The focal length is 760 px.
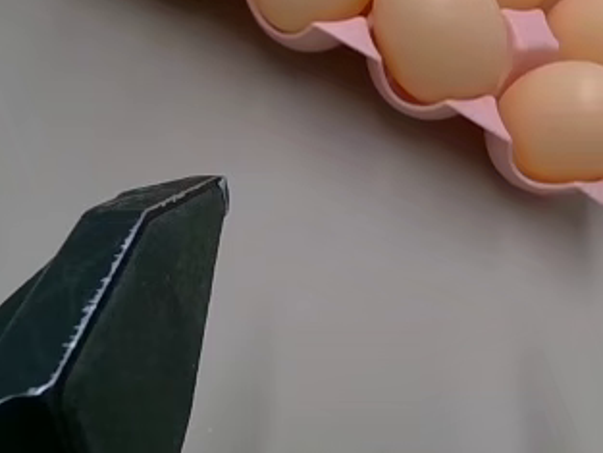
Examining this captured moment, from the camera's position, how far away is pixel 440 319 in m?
0.206

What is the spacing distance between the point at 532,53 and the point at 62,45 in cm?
14.4

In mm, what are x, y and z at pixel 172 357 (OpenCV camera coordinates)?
(-13, 14, 84)

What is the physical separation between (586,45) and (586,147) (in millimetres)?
46

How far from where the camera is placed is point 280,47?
25.4 cm

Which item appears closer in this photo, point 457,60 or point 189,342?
point 189,342

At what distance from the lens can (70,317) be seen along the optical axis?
6.6cm

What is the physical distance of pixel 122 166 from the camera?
21.6 centimetres

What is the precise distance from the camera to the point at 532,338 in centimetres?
20.8

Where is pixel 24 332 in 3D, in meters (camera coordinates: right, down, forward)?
(-0.022, 0.008, 0.065)

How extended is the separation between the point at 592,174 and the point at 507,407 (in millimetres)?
71

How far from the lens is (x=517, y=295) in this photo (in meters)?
0.215

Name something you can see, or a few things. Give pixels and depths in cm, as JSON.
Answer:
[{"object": "carton", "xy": [598, 189], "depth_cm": 21.2}]

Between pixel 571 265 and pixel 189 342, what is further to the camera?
pixel 571 265

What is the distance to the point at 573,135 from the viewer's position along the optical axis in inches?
8.23

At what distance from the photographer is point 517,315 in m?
0.212

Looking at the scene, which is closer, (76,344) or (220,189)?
(76,344)

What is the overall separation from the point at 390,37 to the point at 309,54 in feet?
0.147
